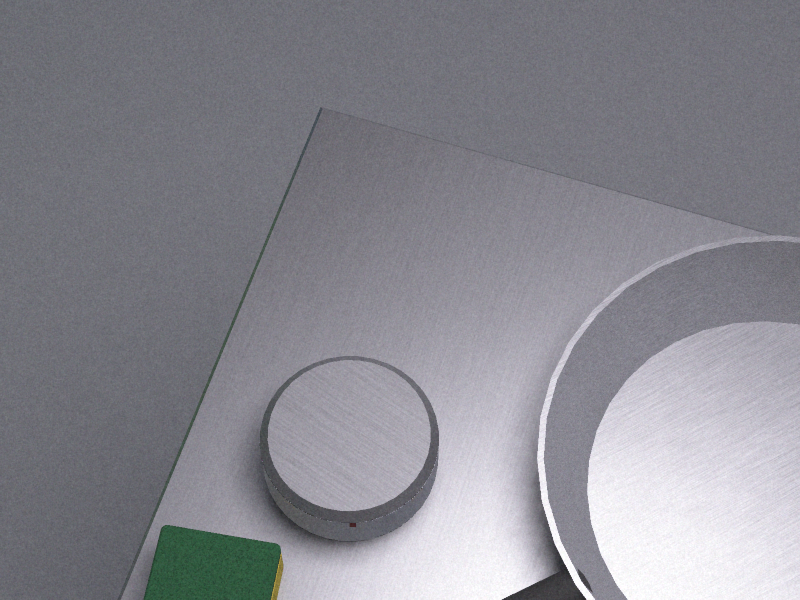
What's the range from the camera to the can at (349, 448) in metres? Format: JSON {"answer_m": 0.9}
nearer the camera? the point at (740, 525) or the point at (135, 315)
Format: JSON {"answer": "point at (740, 525)"}
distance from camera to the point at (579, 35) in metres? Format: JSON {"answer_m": 1.8}
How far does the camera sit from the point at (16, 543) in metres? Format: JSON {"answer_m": 1.5}
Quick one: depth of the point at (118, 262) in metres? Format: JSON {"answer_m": 1.6}
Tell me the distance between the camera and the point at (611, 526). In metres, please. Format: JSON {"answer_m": 0.9}
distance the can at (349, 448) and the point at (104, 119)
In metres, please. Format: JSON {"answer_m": 0.9}
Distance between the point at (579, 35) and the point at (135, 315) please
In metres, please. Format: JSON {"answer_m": 0.5}
